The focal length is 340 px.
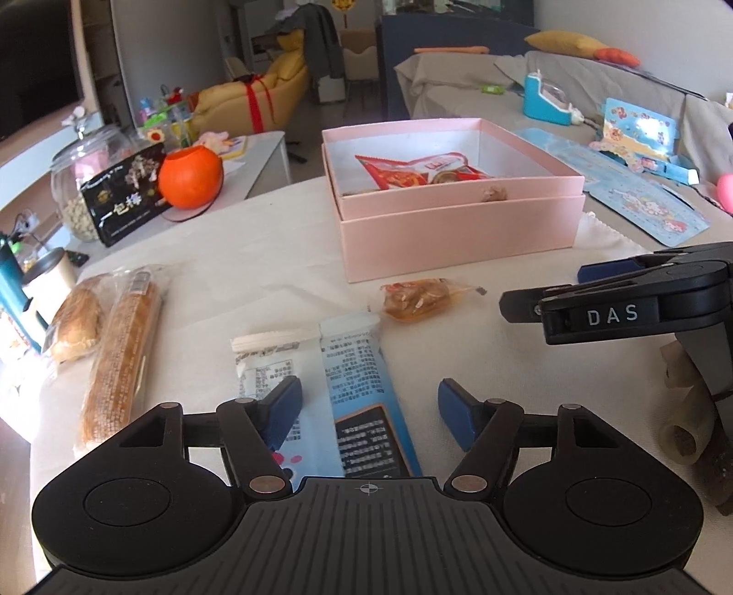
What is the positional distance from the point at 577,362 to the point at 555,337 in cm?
8.5

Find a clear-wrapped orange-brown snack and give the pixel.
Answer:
(419, 298)

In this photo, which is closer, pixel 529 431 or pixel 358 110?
pixel 529 431

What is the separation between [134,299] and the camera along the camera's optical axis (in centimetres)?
20.7

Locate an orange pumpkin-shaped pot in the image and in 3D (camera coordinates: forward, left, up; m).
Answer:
(191, 177), at (0.604, 0.360, 0.256)

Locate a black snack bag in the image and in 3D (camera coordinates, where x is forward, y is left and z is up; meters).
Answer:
(126, 195), at (0.607, 0.543, 0.242)

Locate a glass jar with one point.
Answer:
[87,183]

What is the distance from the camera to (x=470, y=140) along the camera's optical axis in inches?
14.62

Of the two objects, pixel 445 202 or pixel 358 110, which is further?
pixel 358 110

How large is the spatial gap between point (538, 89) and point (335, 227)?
0.998 meters

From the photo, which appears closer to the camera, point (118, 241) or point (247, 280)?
point (247, 280)

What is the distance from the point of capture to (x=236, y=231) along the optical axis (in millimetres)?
319

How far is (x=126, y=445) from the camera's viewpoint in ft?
0.210

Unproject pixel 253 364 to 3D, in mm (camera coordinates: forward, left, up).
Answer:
(191, 66, -36)

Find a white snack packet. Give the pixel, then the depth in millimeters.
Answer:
(266, 362), 191 millimeters

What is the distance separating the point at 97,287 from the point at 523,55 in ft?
7.190

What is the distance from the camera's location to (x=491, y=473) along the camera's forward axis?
6.3 centimetres

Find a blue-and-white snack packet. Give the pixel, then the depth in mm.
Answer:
(362, 389), 168 mm

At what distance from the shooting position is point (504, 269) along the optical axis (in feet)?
0.789

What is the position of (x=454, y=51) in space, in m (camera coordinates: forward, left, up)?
(1.462, -0.476, 1.374)

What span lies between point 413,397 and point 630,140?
114.1 cm

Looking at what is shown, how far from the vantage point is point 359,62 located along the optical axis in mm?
2492

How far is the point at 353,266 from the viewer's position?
23.4 centimetres
